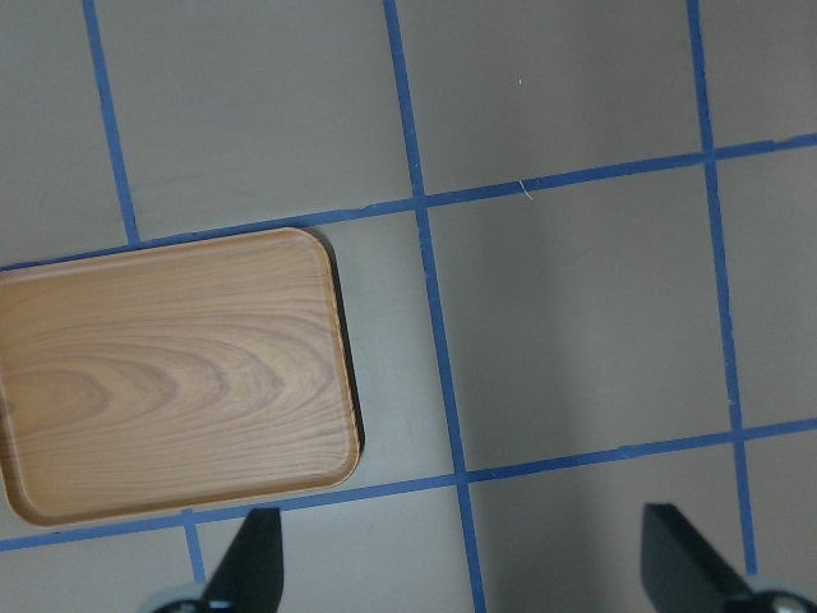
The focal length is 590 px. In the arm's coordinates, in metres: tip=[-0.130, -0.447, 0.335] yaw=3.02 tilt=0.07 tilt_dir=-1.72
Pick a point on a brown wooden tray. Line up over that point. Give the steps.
Brown wooden tray: at (174, 377)
Going straight down, the gripper lands at: (429, 357)
Error right in the image ≈ -0.219 m
Error up in the image ≈ -0.012 m
Image right, in the arm's axes = (cos(yaw), sin(yaw)) = (cos(3.02), sin(3.02)) = (-0.993, 0.121)
Image up, in the arm's axes = (-sin(yaw), cos(yaw)) = (-0.121, -0.993)
Move = error right × image right + error up × image up = -0.219 × (-0.993, 0.121) + (-0.012) × (-0.121, -0.993) = (0.219, -0.015) m
New position = tip + move = (-0.130, -0.447) + (0.219, -0.015) = (0.089, -0.462) m
Distance to move = √(0.219² + (-0.015)²) = 0.220 m
Lined up already (within 0.02 m)? 0.220 ≥ 0.02, so no
